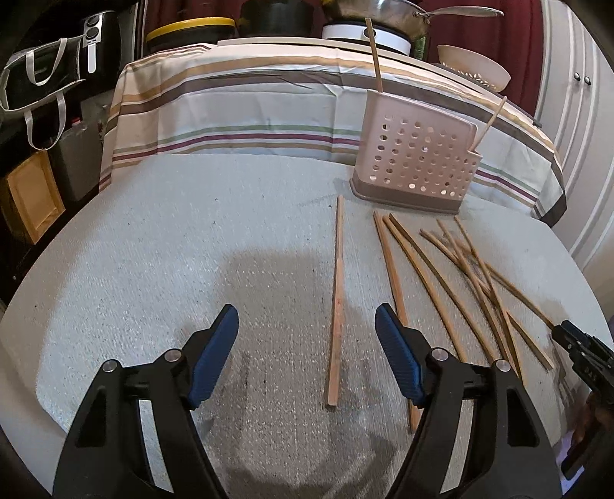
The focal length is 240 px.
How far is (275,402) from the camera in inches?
4.72

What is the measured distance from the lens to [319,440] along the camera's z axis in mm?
104

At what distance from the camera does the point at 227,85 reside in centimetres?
39.0

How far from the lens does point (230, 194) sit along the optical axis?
283mm

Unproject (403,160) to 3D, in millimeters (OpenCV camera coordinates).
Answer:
(122, -110, 268)

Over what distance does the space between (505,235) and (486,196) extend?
24.4cm

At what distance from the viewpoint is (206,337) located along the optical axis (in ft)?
0.27

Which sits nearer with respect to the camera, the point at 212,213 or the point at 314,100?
the point at 212,213

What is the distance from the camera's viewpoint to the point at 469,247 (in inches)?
10.00

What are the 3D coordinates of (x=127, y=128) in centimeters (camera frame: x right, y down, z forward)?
(-47.6, -31.6, 43.3)

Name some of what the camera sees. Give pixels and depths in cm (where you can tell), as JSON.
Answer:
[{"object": "grey table", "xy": [191, 250], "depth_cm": 20.5}, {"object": "striped cloth", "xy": [238, 111], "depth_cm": 42.8}, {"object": "bag", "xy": [34, 84]}, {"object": "hot plate", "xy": [361, 30]}, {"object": "pink perforated utensil holder", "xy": [416, 153], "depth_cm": 25.8}, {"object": "bowl", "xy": [474, 71]}]

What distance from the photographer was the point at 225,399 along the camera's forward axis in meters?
0.12

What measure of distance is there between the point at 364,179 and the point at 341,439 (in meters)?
0.28

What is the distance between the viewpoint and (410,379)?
0.219ft

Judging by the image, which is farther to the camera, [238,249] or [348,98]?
[348,98]

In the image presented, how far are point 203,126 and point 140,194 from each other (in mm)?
265

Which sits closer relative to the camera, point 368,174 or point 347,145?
point 368,174

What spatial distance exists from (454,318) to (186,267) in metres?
0.24
